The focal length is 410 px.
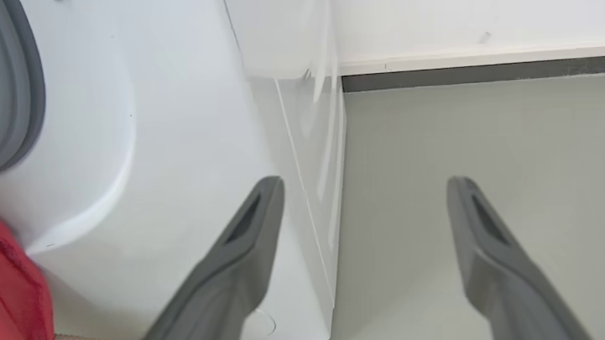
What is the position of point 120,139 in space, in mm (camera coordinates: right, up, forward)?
(-133, 23, 323)

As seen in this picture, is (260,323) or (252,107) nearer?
(252,107)

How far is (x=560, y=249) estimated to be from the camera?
56.0 centimetres

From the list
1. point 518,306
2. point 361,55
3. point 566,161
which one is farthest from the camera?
point 361,55

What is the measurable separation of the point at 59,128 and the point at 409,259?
0.463 meters

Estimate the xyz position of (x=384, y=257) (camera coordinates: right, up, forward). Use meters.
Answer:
(0.124, -0.131, 0.618)

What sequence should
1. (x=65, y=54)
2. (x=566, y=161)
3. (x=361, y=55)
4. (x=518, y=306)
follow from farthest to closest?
(x=361, y=55) → (x=566, y=161) → (x=65, y=54) → (x=518, y=306)

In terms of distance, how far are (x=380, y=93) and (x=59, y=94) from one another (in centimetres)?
73.0

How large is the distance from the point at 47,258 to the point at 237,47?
314 millimetres

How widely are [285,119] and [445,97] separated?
63.1 centimetres

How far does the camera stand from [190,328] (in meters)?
0.073

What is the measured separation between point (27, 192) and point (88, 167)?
8.0 cm

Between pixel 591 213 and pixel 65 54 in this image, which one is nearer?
pixel 65 54

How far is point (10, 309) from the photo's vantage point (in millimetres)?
424

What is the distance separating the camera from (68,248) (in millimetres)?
410

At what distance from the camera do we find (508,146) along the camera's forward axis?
0.732 metres

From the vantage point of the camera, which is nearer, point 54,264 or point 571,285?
point 54,264

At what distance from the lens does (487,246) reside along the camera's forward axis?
8.3 cm

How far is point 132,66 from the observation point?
0.859ft

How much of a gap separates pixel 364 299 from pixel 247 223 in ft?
1.692

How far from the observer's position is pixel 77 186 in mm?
380

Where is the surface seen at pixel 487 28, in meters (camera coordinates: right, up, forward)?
(0.377, 0.292, 0.802)

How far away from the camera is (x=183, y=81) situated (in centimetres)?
26.5
